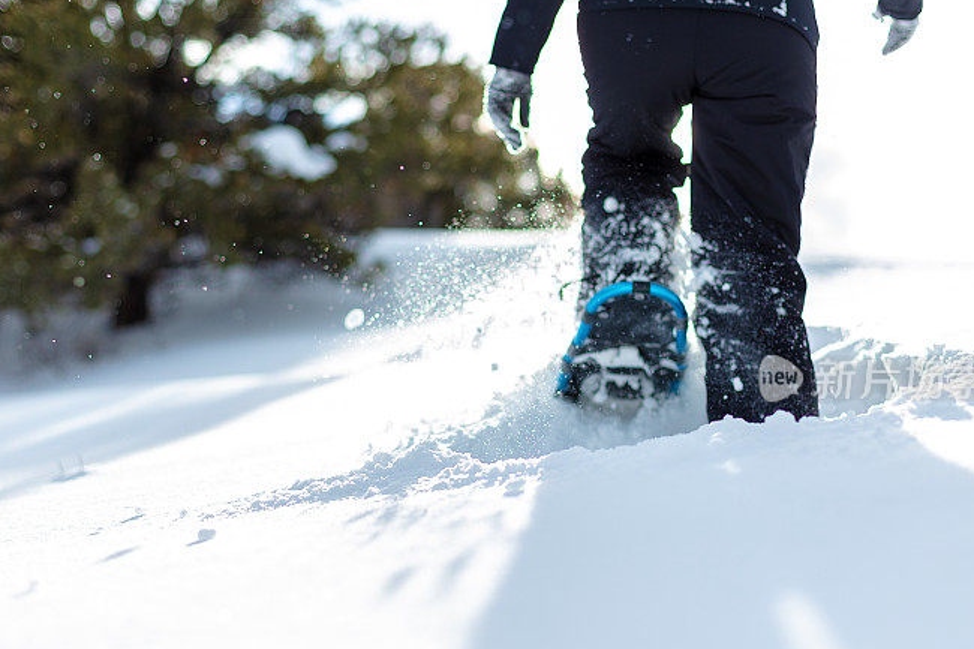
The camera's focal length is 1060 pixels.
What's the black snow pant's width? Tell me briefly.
About 1.3 ft, judging by the image.

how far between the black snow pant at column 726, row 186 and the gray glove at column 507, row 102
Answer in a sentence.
They're about 1.6 ft apart.

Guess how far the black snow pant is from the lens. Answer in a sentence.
I'd estimate 6.0 ft.

